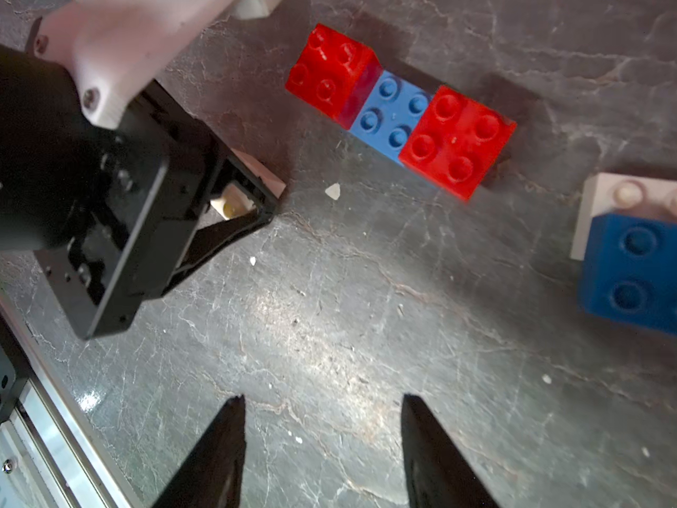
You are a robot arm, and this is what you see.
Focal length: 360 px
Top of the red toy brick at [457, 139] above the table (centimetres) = 4.2
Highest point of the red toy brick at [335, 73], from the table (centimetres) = 4.0
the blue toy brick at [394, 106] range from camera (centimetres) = 16.2
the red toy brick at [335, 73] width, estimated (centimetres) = 3.6
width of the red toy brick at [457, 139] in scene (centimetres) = 3.1
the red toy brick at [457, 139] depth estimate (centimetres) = 13.6
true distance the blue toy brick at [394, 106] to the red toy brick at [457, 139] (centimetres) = 3.7
